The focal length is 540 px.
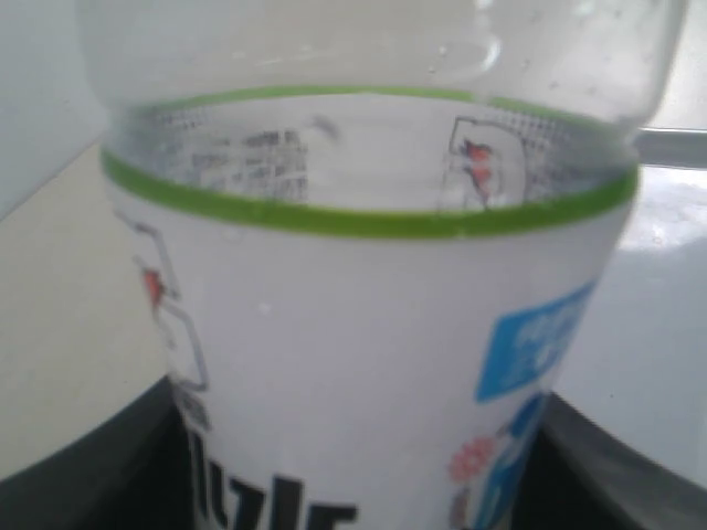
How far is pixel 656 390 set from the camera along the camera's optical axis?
0.613ft

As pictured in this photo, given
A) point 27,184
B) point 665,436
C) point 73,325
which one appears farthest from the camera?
point 27,184

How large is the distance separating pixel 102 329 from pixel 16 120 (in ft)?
0.745

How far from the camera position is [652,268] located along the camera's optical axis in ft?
0.733

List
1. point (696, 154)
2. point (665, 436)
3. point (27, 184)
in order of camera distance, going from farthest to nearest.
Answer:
point (27, 184), point (696, 154), point (665, 436)

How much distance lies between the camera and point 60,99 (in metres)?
0.455

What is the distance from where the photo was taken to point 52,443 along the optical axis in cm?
24.7

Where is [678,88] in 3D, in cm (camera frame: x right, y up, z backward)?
(18.0, 8.3, -30.2)

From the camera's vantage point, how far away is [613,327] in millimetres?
209

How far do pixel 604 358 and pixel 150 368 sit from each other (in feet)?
0.666

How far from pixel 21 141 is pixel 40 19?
0.096 m

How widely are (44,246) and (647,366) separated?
1.211 ft

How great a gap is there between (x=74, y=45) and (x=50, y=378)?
11.88 inches

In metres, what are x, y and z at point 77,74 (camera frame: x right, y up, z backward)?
(-0.231, 0.140, -0.464)

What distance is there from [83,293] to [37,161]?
6.98 inches

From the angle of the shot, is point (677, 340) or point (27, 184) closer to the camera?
point (677, 340)

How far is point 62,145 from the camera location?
462 millimetres

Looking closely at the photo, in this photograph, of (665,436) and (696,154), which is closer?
(665,436)

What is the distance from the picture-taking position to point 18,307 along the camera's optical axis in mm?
332

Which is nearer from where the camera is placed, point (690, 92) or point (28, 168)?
point (690, 92)

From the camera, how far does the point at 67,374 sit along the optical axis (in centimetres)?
27.8

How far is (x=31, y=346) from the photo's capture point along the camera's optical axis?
30.2 cm

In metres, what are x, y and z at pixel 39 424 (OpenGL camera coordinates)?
(-0.146, -0.086, -0.258)
